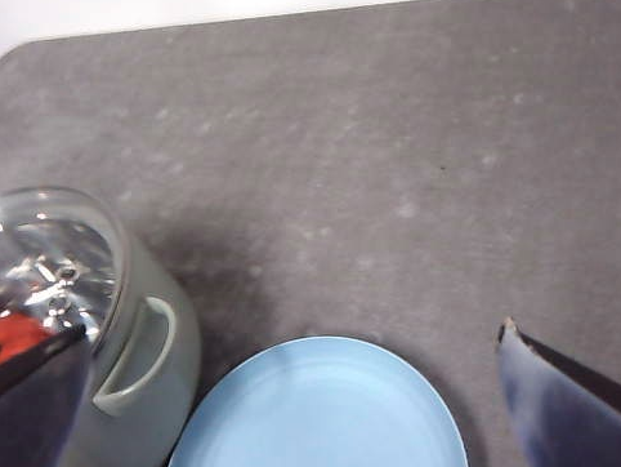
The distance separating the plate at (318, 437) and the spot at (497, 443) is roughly 118 millimeters.
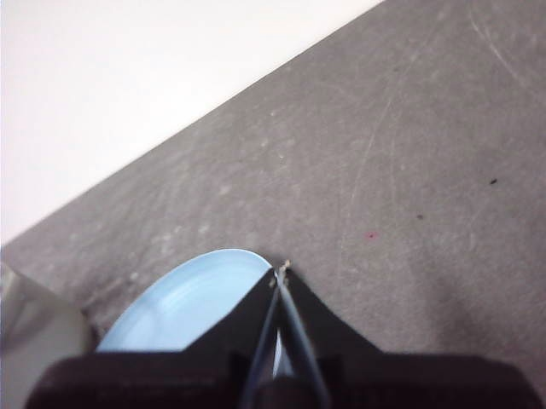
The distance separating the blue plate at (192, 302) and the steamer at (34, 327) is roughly 122 millimeters.
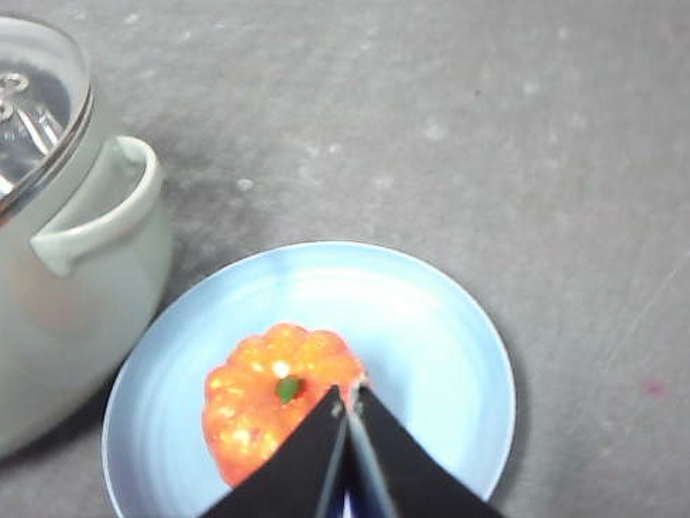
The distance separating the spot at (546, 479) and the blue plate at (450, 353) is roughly 78 millimeters.
